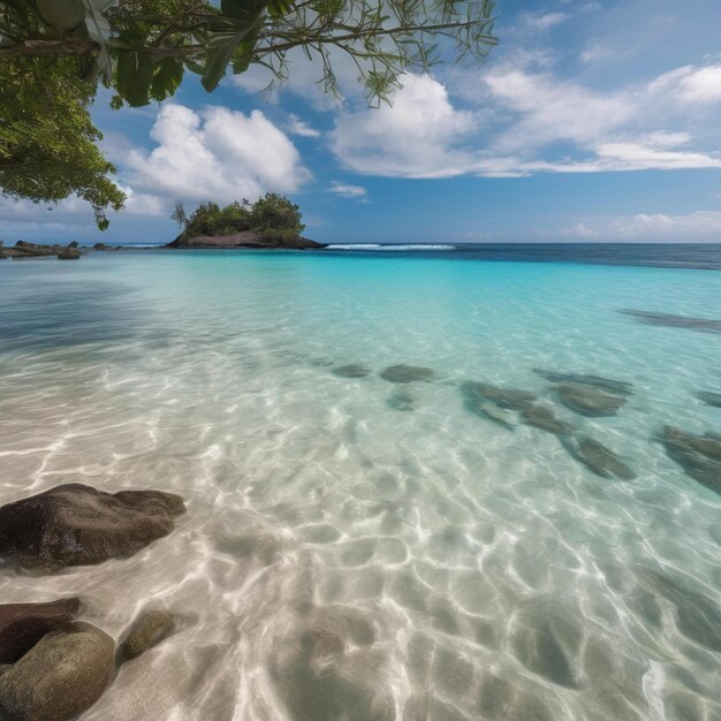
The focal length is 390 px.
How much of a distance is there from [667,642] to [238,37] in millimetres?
4738

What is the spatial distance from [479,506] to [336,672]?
2.29 m

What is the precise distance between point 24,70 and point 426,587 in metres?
5.62

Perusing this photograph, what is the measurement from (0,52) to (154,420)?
4.40 m

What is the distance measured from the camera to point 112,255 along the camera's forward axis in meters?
67.1

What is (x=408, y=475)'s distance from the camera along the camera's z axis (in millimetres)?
4715

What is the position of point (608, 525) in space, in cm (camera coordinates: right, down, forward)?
(248, 165, 391)

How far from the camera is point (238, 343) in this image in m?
10.3

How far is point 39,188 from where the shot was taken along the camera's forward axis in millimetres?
13695

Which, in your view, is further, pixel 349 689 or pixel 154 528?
pixel 154 528

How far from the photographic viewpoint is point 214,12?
3.04 metres

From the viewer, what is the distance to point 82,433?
537 centimetres

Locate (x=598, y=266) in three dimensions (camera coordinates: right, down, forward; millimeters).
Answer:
(27562, -10878, 45375)

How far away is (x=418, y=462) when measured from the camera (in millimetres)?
4992

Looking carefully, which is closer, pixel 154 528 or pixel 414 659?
pixel 414 659

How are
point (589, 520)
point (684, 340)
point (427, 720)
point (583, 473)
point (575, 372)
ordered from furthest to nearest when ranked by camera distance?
point (684, 340), point (575, 372), point (583, 473), point (589, 520), point (427, 720)

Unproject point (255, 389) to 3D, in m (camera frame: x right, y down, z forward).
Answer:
(-1.94, 0.54, 7.21)

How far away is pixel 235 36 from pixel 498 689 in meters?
4.13

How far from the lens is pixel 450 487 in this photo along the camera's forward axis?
14.7 ft

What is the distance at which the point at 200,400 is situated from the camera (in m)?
6.66

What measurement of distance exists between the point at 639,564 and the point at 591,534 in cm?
42

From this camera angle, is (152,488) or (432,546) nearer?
(432,546)

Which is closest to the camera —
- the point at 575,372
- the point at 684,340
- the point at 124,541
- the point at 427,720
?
the point at 427,720
